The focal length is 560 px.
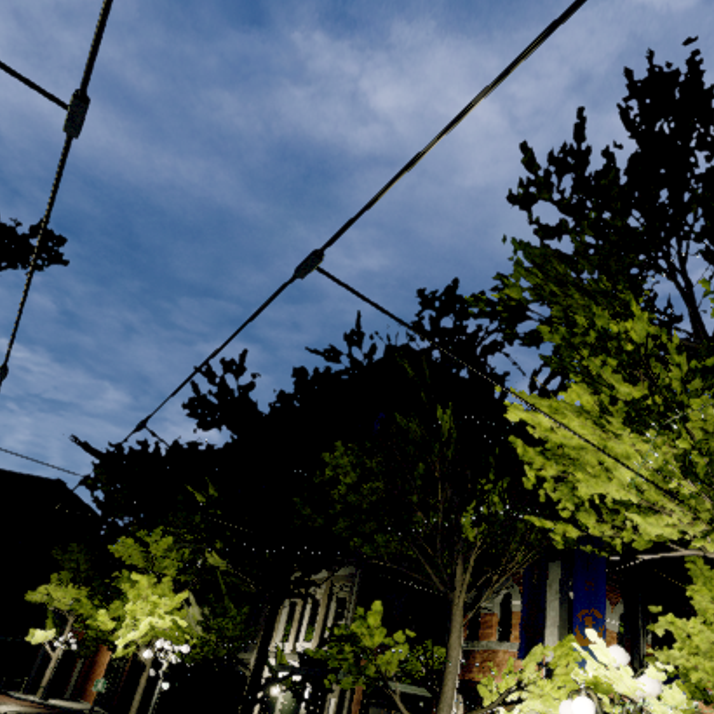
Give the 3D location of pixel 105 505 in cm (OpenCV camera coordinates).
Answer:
(-886, 541, 2019)

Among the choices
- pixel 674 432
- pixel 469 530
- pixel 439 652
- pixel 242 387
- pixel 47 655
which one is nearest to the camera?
pixel 674 432

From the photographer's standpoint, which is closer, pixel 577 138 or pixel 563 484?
pixel 563 484

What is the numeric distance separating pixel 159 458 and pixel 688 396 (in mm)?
18528

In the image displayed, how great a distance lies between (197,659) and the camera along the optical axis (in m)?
11.5

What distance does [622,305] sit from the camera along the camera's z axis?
18.6 ft

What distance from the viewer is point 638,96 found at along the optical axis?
20.4 feet

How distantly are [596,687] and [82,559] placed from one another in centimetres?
3761

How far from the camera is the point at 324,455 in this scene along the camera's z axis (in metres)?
9.54

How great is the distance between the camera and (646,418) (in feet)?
15.0

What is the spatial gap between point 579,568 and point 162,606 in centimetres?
1358

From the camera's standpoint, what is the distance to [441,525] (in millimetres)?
8936

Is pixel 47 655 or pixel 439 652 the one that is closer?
pixel 439 652

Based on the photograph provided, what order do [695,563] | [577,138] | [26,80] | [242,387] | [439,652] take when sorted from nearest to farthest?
[26,80]
[695,563]
[577,138]
[439,652]
[242,387]

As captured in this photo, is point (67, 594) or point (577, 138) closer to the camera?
point (577, 138)

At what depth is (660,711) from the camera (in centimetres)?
467

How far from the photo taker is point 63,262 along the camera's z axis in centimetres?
2293

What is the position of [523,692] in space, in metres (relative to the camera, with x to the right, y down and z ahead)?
(2.80, 5.66, 8.50)

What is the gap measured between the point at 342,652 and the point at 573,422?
17.5 feet

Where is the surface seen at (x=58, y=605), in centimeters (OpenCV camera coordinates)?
(-1864, 1576, 3511)

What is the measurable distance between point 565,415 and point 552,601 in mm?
7087

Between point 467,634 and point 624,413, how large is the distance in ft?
33.8

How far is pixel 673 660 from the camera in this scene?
5085 millimetres
